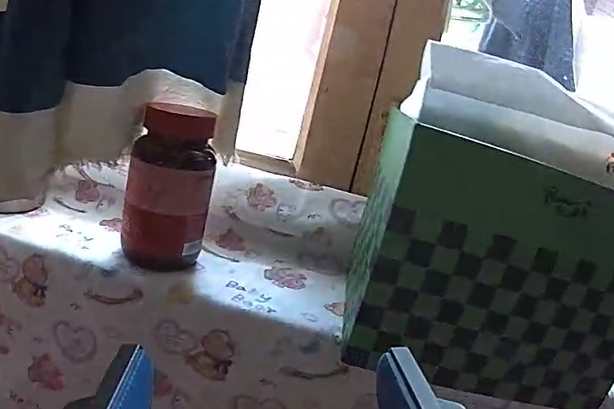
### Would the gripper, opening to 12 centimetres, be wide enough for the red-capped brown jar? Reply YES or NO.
YES

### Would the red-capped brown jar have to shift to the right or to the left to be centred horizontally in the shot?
right

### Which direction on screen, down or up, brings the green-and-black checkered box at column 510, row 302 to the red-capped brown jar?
up

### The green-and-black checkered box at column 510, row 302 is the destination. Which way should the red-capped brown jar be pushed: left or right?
right

